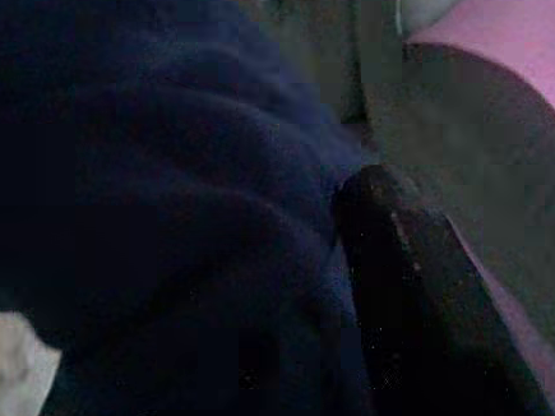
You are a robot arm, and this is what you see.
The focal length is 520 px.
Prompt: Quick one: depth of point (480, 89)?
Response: ~52.5 cm

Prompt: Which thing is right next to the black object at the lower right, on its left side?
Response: the dark folded fabric

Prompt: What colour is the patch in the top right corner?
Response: The patch in the top right corner is pink.

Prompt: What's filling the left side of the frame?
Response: It looks like a large piece of dark, softly creased fabric.

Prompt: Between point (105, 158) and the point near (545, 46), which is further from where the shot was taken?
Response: The point near (545, 46)

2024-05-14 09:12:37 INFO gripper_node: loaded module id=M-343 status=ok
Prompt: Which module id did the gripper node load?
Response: M-343

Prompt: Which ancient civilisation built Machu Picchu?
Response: The Inca built Machu Picchu in the 15th century.

